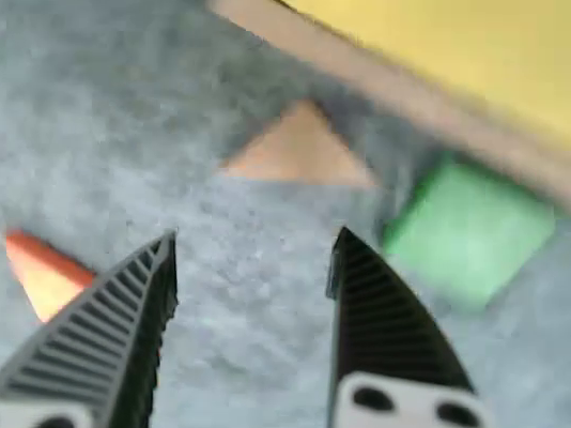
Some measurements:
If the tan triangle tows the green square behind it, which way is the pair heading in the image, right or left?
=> left
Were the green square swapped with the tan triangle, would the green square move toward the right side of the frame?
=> no
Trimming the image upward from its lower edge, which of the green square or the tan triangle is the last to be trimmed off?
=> the tan triangle
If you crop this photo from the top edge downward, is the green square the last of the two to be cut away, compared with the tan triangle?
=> yes
